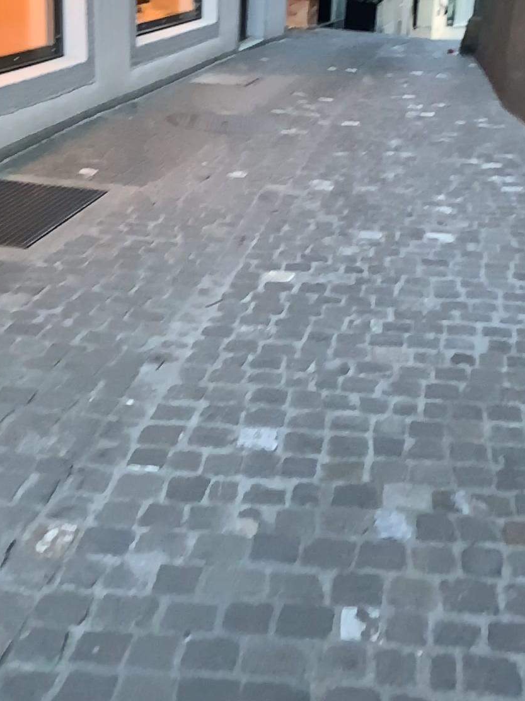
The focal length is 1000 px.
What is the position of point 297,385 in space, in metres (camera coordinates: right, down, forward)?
(0.09, 0.09, 2.73)

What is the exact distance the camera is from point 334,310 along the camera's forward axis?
10.5 feet

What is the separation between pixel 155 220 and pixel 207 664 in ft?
8.40

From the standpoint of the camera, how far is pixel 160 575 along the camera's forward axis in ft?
6.56

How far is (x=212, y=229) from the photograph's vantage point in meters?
3.97

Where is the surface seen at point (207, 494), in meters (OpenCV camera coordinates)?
(-0.12, 0.31, 2.25)

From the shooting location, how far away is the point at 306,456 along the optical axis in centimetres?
239

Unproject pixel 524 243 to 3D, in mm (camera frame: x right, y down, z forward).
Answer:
(1012, -411, 3830)

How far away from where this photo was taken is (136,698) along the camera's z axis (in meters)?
1.70

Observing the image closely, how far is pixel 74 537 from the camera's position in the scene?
211 centimetres

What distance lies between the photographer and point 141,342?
2979 millimetres

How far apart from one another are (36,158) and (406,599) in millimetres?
3619

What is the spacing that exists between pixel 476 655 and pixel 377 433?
0.80 m

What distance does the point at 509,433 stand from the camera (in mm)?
2480

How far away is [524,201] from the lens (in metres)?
4.42
